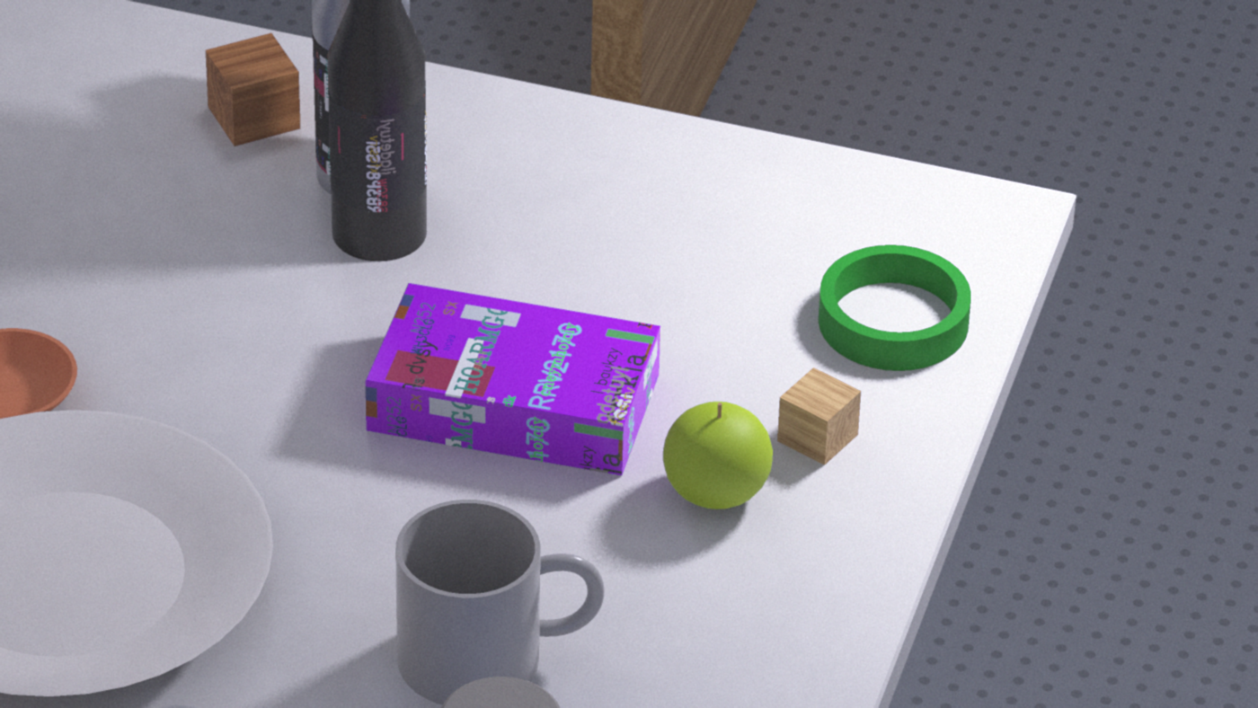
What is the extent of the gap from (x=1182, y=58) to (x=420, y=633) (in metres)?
2.191

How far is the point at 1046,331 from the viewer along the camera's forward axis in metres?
4.353

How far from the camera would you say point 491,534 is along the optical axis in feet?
8.792

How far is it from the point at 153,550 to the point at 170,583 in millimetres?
30

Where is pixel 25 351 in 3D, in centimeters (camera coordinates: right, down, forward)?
(-36.7, -0.1, 287.7)

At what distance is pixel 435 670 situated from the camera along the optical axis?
2.650m

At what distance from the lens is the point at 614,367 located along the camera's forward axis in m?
2.829

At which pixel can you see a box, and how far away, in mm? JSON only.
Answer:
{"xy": [513, 378], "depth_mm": 2819}

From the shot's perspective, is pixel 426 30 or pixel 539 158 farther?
pixel 426 30

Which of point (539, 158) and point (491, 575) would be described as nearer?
point (491, 575)

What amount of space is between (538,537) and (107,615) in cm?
26.0

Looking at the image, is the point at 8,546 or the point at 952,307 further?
the point at 952,307

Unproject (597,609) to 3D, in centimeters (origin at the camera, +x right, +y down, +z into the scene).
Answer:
(-1.8, 14.4, 267.4)

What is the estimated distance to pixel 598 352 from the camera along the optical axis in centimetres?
283.9

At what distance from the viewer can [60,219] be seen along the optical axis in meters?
2.990

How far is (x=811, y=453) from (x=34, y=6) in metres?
0.673

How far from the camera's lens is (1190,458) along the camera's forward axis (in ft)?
13.855

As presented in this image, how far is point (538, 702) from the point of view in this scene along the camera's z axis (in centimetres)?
251.3
